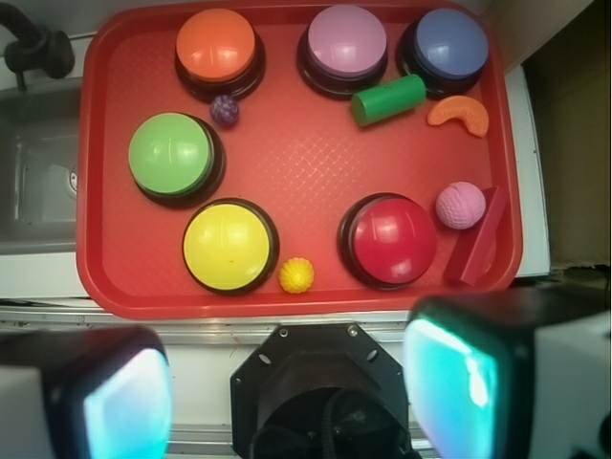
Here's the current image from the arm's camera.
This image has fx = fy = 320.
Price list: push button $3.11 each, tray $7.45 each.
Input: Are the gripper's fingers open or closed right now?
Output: Open
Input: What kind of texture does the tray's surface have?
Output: It has a fine, raised crisscross pattern in the middle.
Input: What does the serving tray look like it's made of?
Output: Plastic
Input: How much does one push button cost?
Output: $3.11
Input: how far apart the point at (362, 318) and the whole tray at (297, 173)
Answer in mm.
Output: Roughly 144 millimetres
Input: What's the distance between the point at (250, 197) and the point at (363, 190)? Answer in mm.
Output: Roughly 105 millimetres
